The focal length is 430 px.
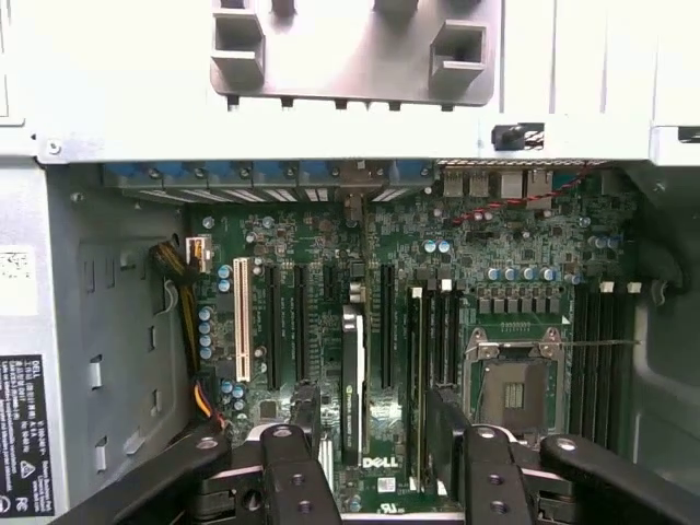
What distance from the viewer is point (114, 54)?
306mm

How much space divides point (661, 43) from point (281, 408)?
0.397 m

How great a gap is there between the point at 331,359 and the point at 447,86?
0.216 m

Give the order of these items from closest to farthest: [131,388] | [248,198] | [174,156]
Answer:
[174,156] → [131,388] → [248,198]

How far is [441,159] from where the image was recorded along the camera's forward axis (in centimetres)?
16.1

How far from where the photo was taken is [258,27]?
281 mm

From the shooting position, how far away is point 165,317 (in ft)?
0.882

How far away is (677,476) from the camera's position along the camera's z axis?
0.932ft

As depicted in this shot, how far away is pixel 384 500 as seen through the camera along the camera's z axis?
1.065 ft

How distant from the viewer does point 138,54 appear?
0.307m

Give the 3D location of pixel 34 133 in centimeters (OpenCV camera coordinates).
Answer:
(-11.2, -4.7, 15.1)

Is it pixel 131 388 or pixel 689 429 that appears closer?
pixel 131 388

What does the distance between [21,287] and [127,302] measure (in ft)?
0.206

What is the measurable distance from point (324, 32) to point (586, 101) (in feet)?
0.672

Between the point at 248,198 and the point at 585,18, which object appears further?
the point at 585,18

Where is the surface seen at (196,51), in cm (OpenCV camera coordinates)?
(-11.1, -15.7, 31.0)

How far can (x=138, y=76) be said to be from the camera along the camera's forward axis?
0.308 metres

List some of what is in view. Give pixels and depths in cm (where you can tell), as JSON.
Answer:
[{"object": "motherboard", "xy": [328, 253], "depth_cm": 30.8}, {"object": "CPU socket", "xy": [514, 383], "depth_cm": 31.9}, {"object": "gpu", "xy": [350, 372]}]
